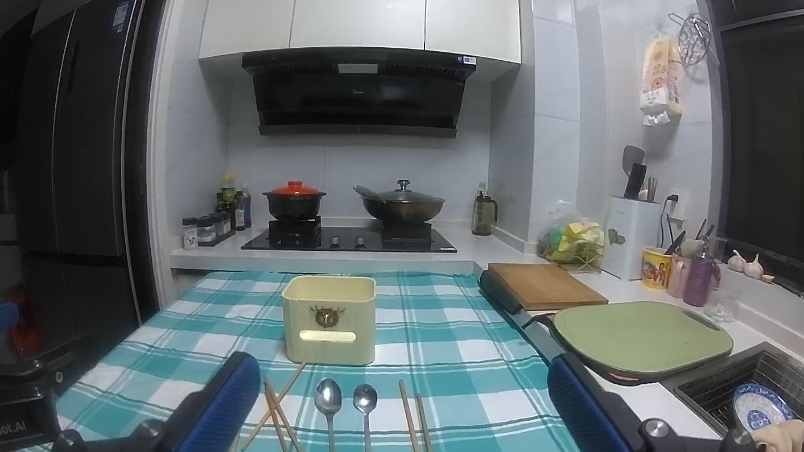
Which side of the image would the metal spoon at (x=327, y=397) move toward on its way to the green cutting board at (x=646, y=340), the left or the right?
right
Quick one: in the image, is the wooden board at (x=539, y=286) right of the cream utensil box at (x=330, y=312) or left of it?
right
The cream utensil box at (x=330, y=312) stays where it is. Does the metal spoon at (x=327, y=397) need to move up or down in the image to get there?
up
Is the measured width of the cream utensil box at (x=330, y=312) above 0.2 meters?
no
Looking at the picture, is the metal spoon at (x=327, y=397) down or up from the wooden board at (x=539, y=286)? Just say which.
down
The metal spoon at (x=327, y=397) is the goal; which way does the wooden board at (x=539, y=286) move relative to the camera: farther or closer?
closer
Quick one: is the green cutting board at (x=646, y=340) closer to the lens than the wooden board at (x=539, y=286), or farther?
closer
